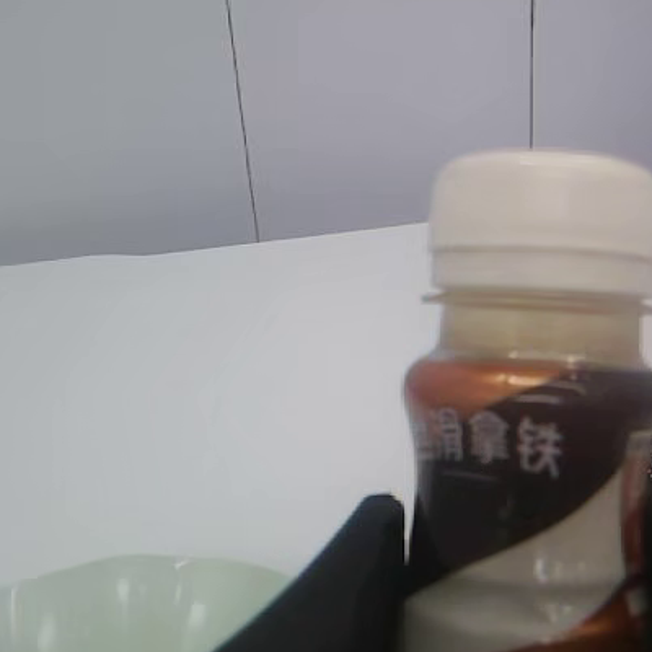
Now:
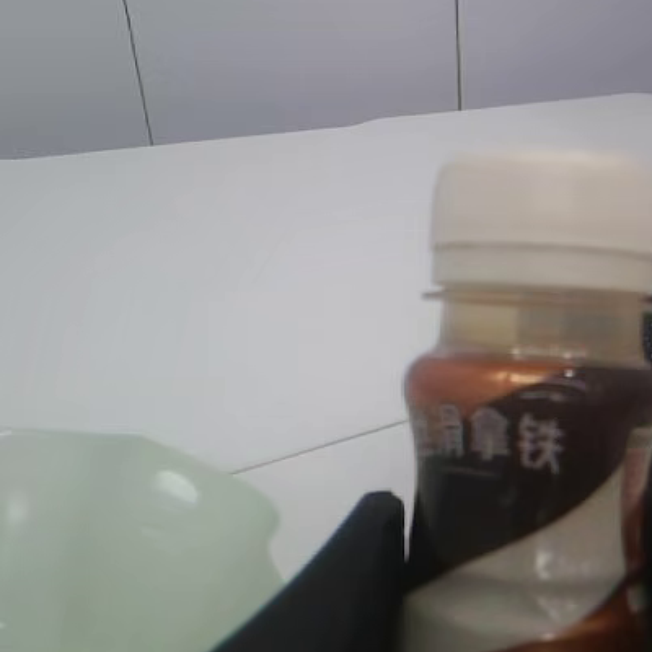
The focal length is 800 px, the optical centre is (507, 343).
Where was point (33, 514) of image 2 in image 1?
[203, 626]
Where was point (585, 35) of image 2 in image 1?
[648, 134]
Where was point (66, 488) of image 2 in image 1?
[227, 606]
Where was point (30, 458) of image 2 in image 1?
[200, 581]
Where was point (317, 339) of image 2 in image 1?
[405, 456]
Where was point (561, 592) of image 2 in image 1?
moved
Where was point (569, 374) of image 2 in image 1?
moved
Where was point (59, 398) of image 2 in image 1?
[202, 507]
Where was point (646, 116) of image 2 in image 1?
out of view
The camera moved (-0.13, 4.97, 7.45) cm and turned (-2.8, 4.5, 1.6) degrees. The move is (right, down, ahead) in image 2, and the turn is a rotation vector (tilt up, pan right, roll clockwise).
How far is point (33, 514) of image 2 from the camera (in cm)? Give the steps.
In image 1: (203, 626)
Lens distortion: small
Without the rotation = (203, 626) rotated by (2.8, -4.5, -1.6) degrees = (142, 601)
Parallax in x = 142 - 33 = 109 px
Pixels from centre = 142 - 507 = -365 px
Depth = (focal length * move right - pixels from centre * move ahead) / parallax = (800 * (-0.13) - (-365) * 7.45) / 109 = (-104 - (-2719.25)) / 109 = 2615.25 / 109 = 24.0 cm
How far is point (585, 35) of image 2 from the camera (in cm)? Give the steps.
In image 1: (648, 134)
Lens distortion: small
Without the rotation = (648, 134) rotated by (2.8, -4.5, -1.6) degrees = (579, 91)
Parallax in y = 91 - 35 = 56 px
Pixels from centre = 91 - 343 = -252 px
Depth = (focal length * move down - pixels from centre * move ahead) / parallax = (800 * 4.97 - (-252) * 7.45) / 56 = (3976 - (-1877.4)) / 56 = 5853.4 / 56 = 104.5 cm
